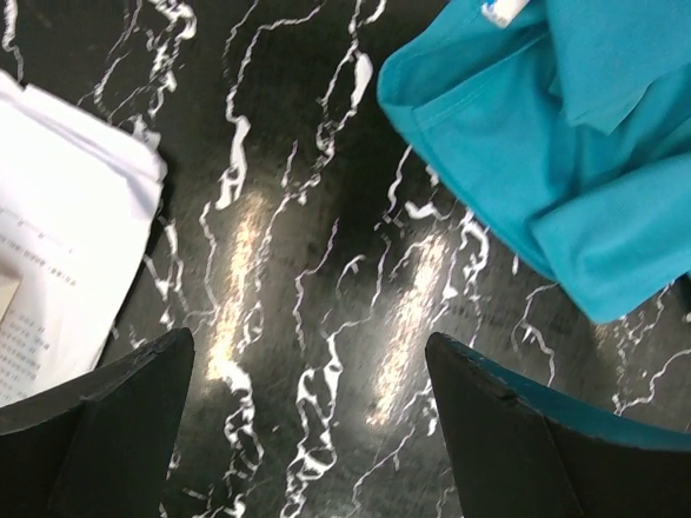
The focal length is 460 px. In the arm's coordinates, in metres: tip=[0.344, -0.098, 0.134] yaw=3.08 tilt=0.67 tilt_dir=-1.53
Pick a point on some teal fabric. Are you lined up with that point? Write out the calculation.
Teal fabric: pixel (551, 118)
Where the gripper would land if lowered straight down: (329, 278)
Offset right in the image ≈ 0.111 m
Offset up in the image ≈ 0.088 m
Image right, in the arm's axes = (cos(yaw), sin(yaw)) = (cos(3.08), sin(3.08)) = (-0.998, 0.062)
Image up, in the arm's axes = (-sin(yaw), cos(yaw)) = (-0.062, -0.998)
Move = offset right · image right + offset up · image up = 0.111 · (-0.998, 0.062) + 0.088 · (-0.062, -0.998) = (-0.116, -0.081) m
Goal = tip + move = (0.344, -0.098) + (-0.116, -0.081) = (0.228, -0.179) m
Length of the move = √((-0.116)² + (-0.081)²) = 0.141 m
Lined up (within 0.02 m)? 0.141 ≥ 0.02, so no
